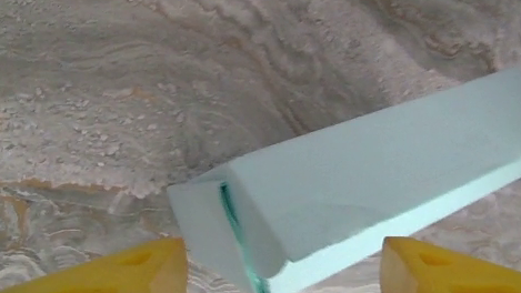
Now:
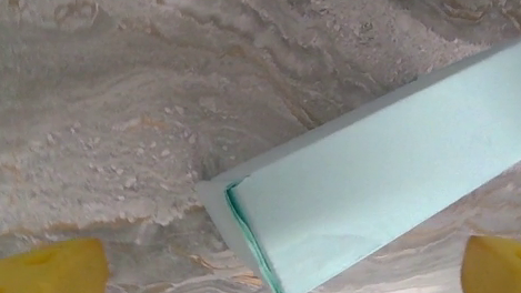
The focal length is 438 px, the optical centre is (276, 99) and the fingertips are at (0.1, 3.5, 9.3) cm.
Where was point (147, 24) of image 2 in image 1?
[153, 1]
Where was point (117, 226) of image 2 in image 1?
[91, 192]
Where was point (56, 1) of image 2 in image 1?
out of view
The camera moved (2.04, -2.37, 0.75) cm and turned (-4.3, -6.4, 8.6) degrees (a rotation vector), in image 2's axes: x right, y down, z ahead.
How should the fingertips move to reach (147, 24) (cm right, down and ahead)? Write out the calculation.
Match in image 1: (153, 1)
Lens distortion: small
With the camera's turn undone = (153, 1) rotated by (4.3, 6.4, -8.6) degrees = (187, -15)
Disparity in x = 187 - 147 = 40 px
Pixels from centre = 187 - 276 = -89 px
Depth = (focal length · move right - pixels from centre · move ahead) / disparity = (438 · 2.04 - (-89) · 0.75) / 40 = (893.52 - (-66.75)) / 40 = 960.27 / 40 = 24.0 cm
Right of the camera = (x - centre x) · depth / focal length = (147 - 276) · 24.0 / 438 = -7.1 cm
Down from the camera = (y - centre y) · depth / focal length = (24 - 99) · 24.0 / 438 = -4.1 cm
From the fingertips = (right, down, depth) - fingertips = (-7.1, -4.1, 24.0) - (0.1, 3.5, 9.3) = (-7.2, -7.6, 14.7) cm
Is that point where the fingertips would close? no
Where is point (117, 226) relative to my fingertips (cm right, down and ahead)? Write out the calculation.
Match in image 1: (91, 192)
Lens distortion: small
With the camera's turn undone = (91, 192) rotated by (4.3, 6.4, -8.6) degrees = (161, 177)
Disparity in y = 177 - 226 = -49 px
Pixels from centre = 177 - 99 = 78 px
Depth = (focal length · move down - pixels from centre · move ahead) / disparity = (438 · (-2.37) - 78 · 0.75) / (-49) = (-1038.06 - 58.5) / (-49) = -1096.56 / (-49) = 22.4 cm
Right of the camera = (x - centre x) · depth / focal length = (117 - 276) · 22.4 / 438 = -8.1 cm
Down from the camera = (y - centre y) · depth / focal length = (226 - 99) · 22.4 / 438 = 6.5 cm
From the fingertips = (right, down, depth) - fingertips = (-8.1, 6.5, 22.4) - (0.1, 3.5, 9.3) = (-8.2, 3.0, 13.1) cm
Is that point where the fingertips would close? no
